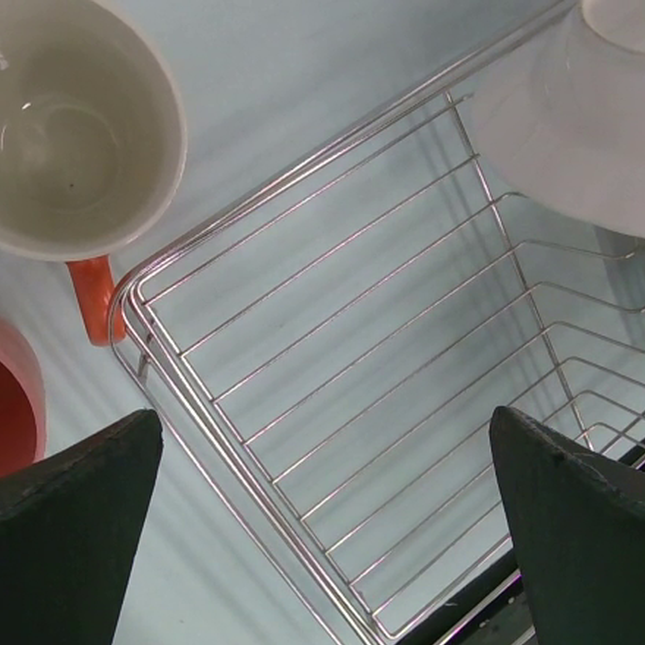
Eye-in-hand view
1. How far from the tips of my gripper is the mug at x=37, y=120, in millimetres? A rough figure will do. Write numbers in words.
Two hundred seven millimetres.
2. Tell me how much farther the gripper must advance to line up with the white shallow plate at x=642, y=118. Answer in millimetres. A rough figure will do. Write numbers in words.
One hundred thirty-one millimetres.
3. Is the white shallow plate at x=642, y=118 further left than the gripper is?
No.
